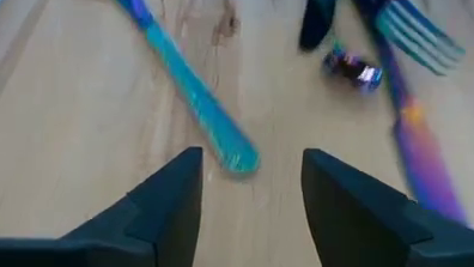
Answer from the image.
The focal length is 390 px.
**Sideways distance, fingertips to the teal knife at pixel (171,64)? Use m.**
Left: 0.033 m.

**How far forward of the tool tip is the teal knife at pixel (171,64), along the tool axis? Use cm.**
Approx. 12.7 cm.

